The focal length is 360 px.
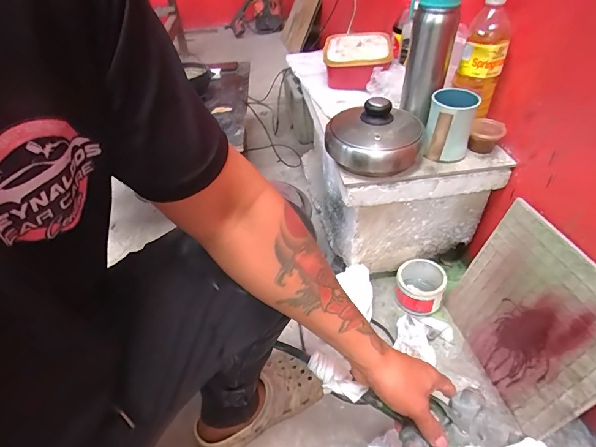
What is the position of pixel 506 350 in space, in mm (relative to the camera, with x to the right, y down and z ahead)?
(384, 233, 662)

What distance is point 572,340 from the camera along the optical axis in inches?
21.78

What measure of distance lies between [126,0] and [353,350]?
0.348m

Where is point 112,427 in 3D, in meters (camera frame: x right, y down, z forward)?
(-0.162, 0.178, 0.316)

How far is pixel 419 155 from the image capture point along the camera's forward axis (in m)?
0.659

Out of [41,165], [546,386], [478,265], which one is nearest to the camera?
[41,165]

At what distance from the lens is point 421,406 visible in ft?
1.255

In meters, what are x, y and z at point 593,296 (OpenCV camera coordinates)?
(0.434, 0.107, 0.529)

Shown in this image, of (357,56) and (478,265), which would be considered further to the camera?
(357,56)

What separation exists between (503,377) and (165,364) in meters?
0.612

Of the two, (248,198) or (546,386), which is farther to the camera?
(546,386)

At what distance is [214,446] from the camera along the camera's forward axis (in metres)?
0.602

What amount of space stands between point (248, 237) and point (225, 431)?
45.1cm

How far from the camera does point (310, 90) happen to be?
89.2 centimetres

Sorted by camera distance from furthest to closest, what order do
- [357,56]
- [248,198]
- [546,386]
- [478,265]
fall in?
[357,56] > [478,265] > [546,386] > [248,198]

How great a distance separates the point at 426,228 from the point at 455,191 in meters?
0.118

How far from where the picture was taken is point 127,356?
33.9 cm

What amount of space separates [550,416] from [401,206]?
16.50 inches

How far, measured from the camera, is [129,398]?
332 millimetres

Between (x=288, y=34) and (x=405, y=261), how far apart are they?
204.3cm

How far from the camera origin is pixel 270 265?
33.0cm

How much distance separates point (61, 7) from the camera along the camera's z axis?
0.596 feet
